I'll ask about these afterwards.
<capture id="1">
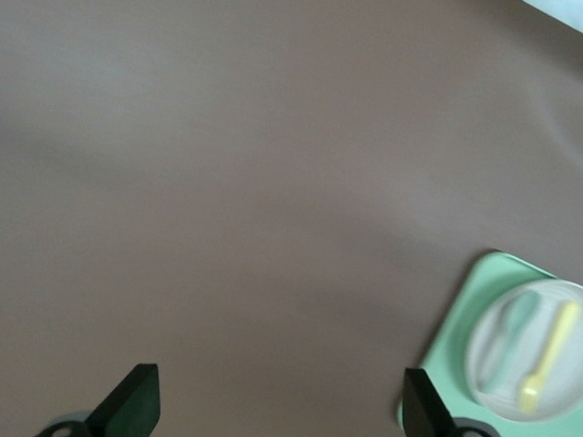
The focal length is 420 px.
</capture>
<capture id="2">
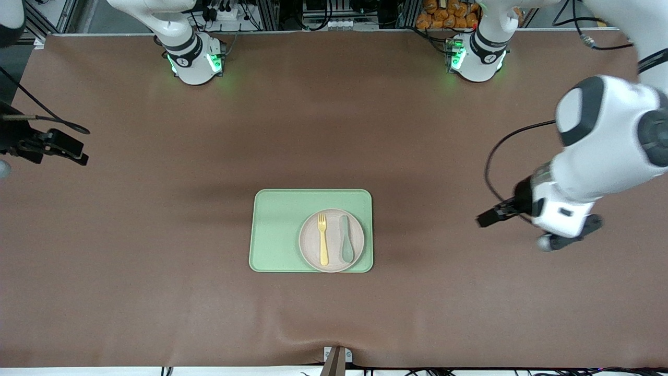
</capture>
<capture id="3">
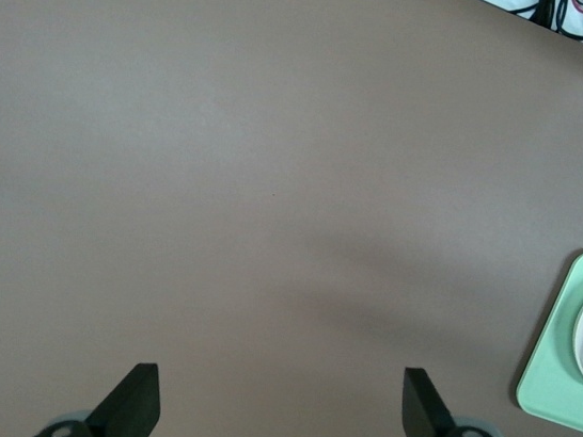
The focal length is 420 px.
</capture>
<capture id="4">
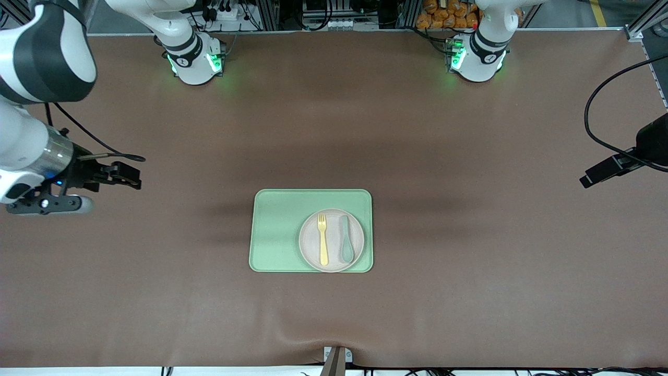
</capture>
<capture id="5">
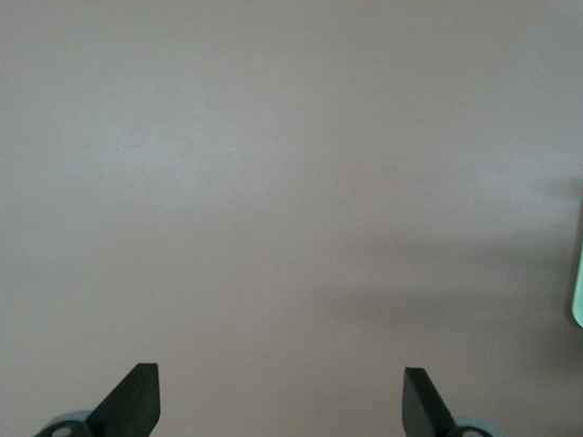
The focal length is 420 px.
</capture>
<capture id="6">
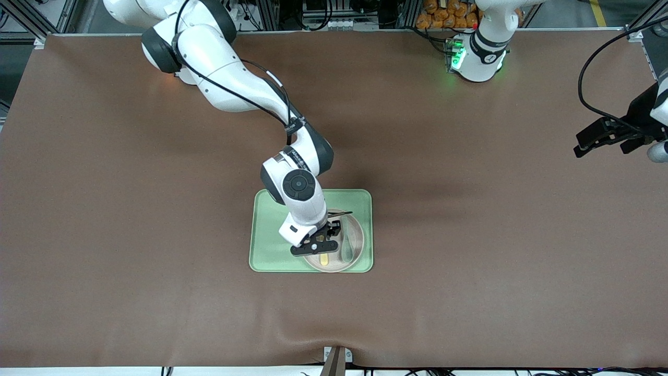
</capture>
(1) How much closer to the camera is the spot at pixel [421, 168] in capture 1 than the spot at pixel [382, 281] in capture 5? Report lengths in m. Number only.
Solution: 0.113
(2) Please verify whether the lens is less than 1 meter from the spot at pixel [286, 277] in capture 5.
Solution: Yep
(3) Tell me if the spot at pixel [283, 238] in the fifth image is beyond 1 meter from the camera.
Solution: Nope
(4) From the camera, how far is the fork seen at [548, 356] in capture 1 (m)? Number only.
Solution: 0.509
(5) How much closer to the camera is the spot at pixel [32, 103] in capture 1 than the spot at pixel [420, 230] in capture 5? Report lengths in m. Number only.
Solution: 0.155
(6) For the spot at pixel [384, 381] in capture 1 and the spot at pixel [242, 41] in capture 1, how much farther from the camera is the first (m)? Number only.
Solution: 0.074
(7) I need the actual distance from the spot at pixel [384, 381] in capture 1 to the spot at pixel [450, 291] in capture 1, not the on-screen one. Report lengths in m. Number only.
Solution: 0.141
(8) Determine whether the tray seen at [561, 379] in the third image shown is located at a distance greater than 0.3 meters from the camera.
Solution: Yep
